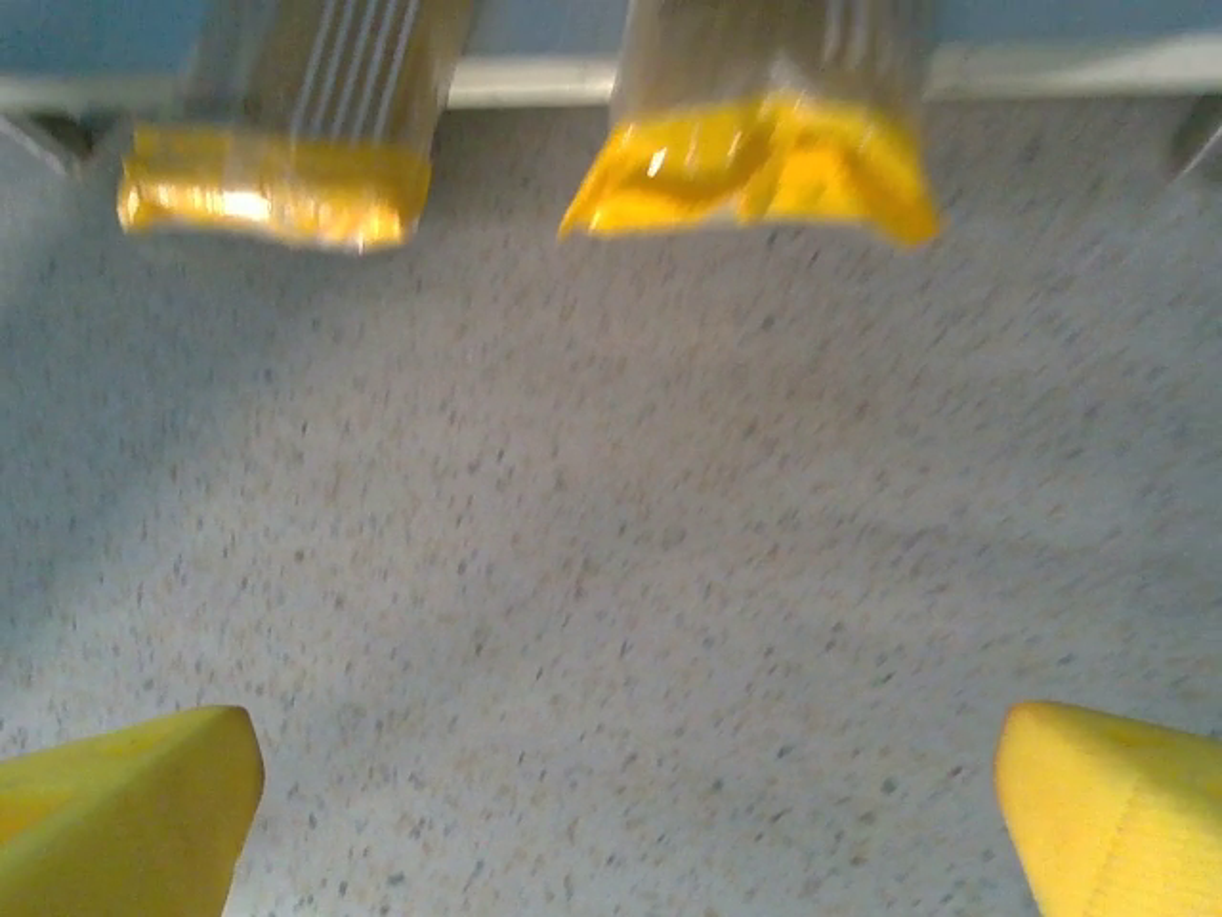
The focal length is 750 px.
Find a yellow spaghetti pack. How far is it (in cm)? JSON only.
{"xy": [766, 109], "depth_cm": 16.0}
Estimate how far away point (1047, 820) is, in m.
0.084
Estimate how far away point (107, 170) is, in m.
0.340
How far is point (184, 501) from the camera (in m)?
0.280
